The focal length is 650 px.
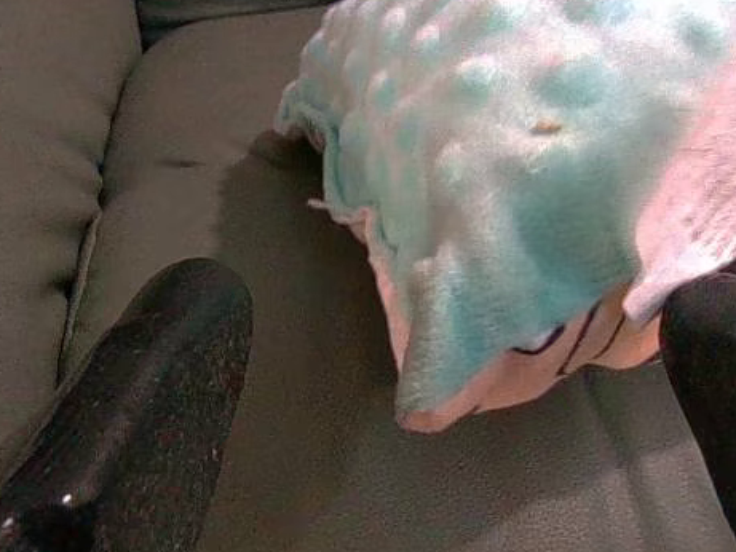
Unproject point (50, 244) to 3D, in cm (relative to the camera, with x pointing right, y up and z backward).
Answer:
(-11.4, 1.2, -23.7)

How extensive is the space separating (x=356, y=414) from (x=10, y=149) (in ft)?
0.55

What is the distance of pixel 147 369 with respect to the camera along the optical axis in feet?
0.23

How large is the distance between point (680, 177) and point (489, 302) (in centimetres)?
3.5

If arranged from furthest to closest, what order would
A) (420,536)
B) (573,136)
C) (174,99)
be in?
(174,99), (420,536), (573,136)

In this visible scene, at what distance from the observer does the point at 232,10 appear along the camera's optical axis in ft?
1.70

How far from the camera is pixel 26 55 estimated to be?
0.30 metres

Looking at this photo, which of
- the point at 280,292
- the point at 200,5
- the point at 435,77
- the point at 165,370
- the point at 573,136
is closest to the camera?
the point at 165,370

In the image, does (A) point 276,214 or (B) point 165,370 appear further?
(A) point 276,214

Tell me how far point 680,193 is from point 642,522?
0.382ft

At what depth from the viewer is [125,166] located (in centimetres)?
32.8

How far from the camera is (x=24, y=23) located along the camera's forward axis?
0.31 metres

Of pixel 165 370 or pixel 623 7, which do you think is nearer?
pixel 165 370

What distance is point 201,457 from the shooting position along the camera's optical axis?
0.267ft

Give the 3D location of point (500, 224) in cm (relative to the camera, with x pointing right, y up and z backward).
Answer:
(2.1, 0.8, -9.7)

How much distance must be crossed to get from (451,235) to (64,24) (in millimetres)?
337

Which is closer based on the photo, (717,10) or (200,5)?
(717,10)

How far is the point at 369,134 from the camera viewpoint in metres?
0.16

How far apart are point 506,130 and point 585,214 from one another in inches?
0.80

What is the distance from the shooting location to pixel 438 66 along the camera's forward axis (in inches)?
5.43

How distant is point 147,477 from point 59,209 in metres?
0.22

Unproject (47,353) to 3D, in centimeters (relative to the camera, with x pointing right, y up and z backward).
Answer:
(-9.8, -2.4, -20.4)

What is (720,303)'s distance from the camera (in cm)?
8.4
